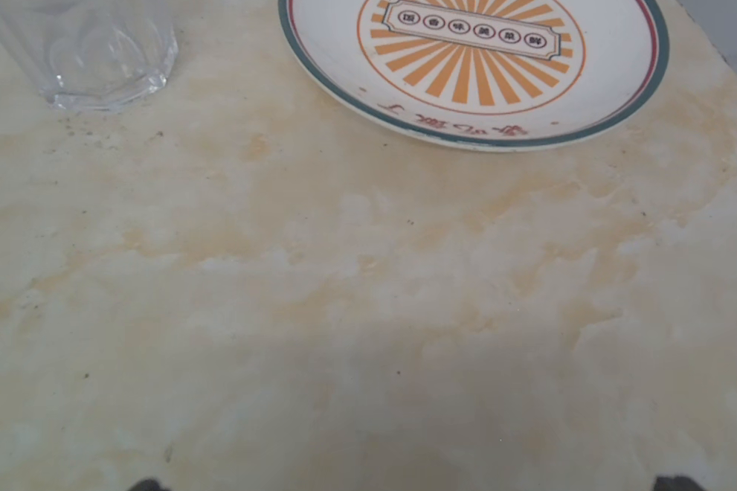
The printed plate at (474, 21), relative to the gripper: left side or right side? Right.
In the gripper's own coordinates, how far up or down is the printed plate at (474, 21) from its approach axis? 1.7 inches up.
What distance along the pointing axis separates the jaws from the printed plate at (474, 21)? ~8.5 inches.
